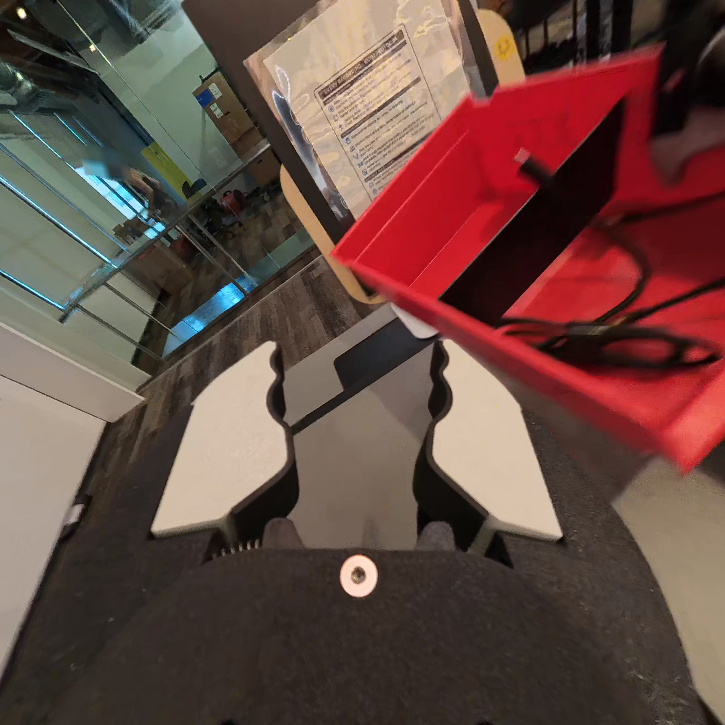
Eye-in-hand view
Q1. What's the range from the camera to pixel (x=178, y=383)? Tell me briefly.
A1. 2.73 m.

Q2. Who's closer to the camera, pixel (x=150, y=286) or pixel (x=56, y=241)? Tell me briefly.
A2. pixel (x=56, y=241)

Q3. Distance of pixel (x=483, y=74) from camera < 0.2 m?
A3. No

